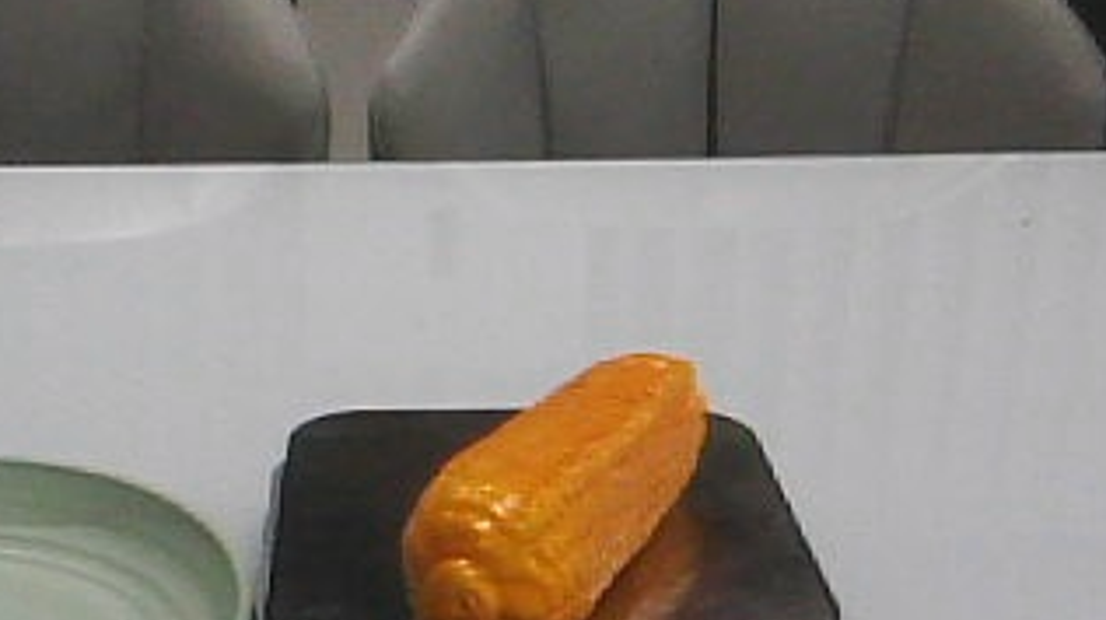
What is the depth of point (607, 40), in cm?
120.2
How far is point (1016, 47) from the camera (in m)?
1.12
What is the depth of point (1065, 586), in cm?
50.6
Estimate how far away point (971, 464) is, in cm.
58.3
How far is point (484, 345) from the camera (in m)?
0.70
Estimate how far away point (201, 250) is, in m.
0.83
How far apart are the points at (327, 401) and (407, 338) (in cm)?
7.5
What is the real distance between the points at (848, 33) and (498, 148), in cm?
25.6
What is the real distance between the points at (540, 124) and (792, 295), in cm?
48.1
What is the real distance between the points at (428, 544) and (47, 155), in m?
0.90
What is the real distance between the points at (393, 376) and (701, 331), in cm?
13.3
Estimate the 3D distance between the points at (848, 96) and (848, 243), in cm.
40.3
